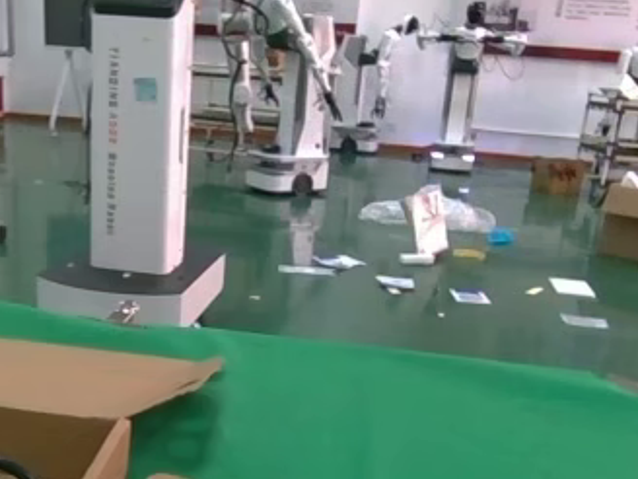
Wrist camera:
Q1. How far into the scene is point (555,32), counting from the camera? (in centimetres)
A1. Point (555,32) sits about 672.5 centimetres away.

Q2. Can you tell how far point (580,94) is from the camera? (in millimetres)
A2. 6791 millimetres from the camera.

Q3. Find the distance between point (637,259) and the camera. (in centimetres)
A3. Somewhere near 465.3 centimetres.

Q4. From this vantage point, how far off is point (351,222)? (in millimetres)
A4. I'd estimate 4974 millimetres.

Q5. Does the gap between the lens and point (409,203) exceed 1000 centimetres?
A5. nope

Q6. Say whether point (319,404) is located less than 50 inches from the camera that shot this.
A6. yep

